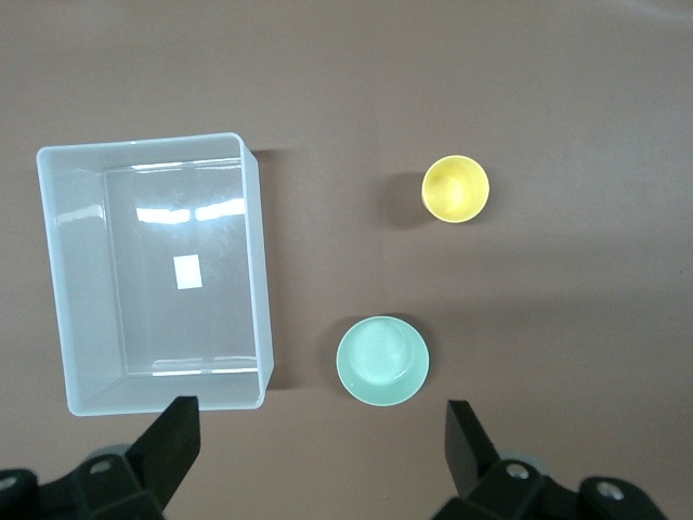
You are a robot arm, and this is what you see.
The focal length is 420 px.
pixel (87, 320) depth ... 0.54 m.
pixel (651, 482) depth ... 0.59 m.
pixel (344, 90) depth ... 0.56 m.
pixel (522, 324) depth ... 0.58 m.
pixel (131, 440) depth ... 0.61 m.
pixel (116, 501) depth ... 0.09 m.
